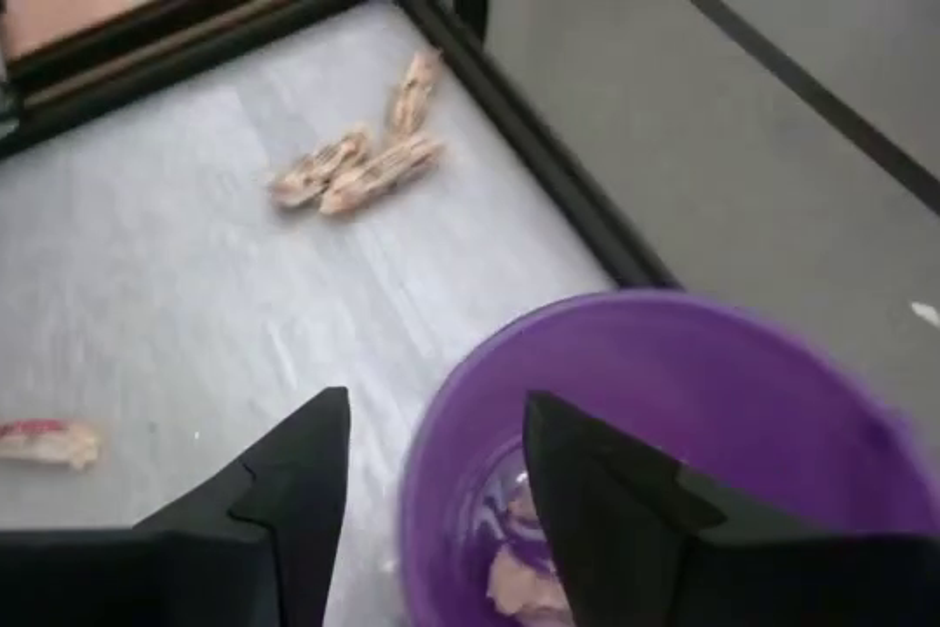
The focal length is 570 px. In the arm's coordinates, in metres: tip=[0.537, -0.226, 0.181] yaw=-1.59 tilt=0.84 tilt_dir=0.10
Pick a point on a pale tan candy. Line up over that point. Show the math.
Pale tan candy: at (519, 589)
Spot straight below the gripper: (457, 527)
Offset right in the image ≈ 0.026 m
Offset up in the image ≈ -0.025 m
Image right, in the arm's axes = (cos(yaw), sin(yaw)) = (cos(-1.59), sin(-1.59)) = (-0.019, -1.000)
Image up, in the arm's axes = (-sin(yaw), cos(yaw)) = (1.000, -0.019)
Move = offset right × image right + offset up × image up = 0.026 × (-0.019, -1.000) + (-0.025) × (1.000, -0.019) = (-0.025, -0.026) m
Goal = tip + move = (0.537, -0.226) + (-0.025, -0.026) = (0.512, -0.252) m
Length of the move = √((-0.025)² + (-0.026)²) = 0.036 m
Lined up already (within 0.02 m)? 0.036 ≥ 0.02, so no
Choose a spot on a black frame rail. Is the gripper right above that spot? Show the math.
Black frame rail: at (540, 157)
Spot straight below the gripper: (457, 527)
Offset right in the image ≈ 0.060 m
Offset up in the image ≈ 0.205 m
Image right, in the arm's axes = (cos(yaw), sin(yaw)) = (cos(-1.59), sin(-1.59)) = (-0.019, -1.000)
Image up, in the arm's axes = (-sin(yaw), cos(yaw)) = (1.000, -0.019)
Move = offset right × image right + offset up × image up = 0.060 × (-0.019, -1.000) + 0.205 × (1.000, -0.019) = (0.204, -0.064) m
Goal = tip + move = (0.537, -0.226) + (0.204, -0.064) = (0.741, -0.290) m
Length of the move = √(0.204² + (-0.064)²) = 0.214 m
Lined up (within 0.02 m)? 0.214 ≥ 0.02, so no
